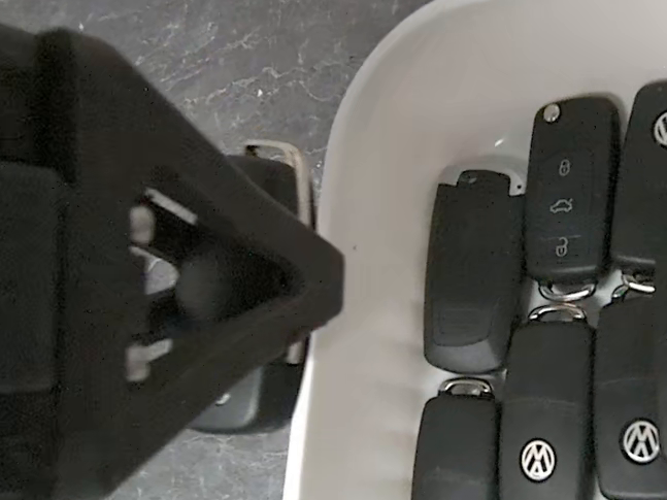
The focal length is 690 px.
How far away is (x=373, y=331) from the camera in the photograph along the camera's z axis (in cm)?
25.1

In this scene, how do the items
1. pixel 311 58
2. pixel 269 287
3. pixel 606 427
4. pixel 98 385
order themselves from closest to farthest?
pixel 98 385, pixel 269 287, pixel 606 427, pixel 311 58

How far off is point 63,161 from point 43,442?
37 mm

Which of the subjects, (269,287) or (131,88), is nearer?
(131,88)

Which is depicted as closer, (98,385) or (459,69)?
(98,385)

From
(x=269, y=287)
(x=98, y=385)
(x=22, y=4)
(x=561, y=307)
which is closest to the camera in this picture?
(x=98, y=385)

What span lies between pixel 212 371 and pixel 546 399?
0.122 m

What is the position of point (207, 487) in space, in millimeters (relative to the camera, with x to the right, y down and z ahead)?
(-53, 101, 337)

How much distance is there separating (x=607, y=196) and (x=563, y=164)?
0.068 feet

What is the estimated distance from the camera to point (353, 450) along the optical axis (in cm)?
23.9

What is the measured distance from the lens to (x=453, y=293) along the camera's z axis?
10.11 inches

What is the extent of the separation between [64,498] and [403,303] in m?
0.163

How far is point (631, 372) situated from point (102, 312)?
0.513ft

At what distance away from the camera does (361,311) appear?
0.247 meters

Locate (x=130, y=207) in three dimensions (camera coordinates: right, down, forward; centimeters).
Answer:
(-2.9, -0.5, 12.4)

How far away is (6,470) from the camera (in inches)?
4.22

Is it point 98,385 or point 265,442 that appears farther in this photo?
point 265,442

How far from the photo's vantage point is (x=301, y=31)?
0.373 m

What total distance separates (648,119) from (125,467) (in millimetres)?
186

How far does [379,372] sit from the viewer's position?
251 millimetres

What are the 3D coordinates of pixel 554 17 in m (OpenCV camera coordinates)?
(0.071, -0.070, 0.220)

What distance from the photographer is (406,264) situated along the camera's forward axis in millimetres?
265

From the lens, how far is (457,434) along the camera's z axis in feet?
0.794
